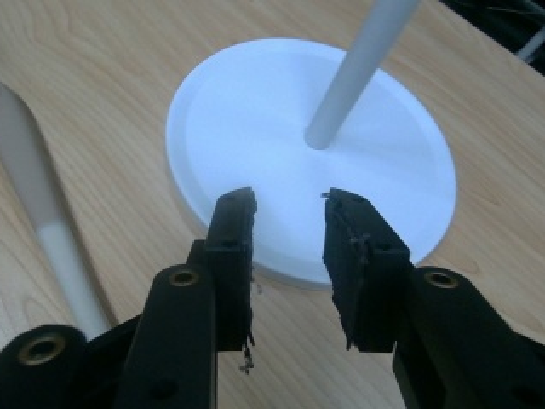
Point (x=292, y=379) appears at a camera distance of 0.195 m.
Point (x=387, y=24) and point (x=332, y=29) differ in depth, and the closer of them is point (x=387, y=24).
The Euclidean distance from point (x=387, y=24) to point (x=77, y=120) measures 0.198 m.
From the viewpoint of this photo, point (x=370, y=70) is 0.203 m away.
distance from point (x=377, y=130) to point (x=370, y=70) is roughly 0.087 m
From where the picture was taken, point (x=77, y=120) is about 0.241 m away.
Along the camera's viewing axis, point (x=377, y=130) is 0.284 m out.
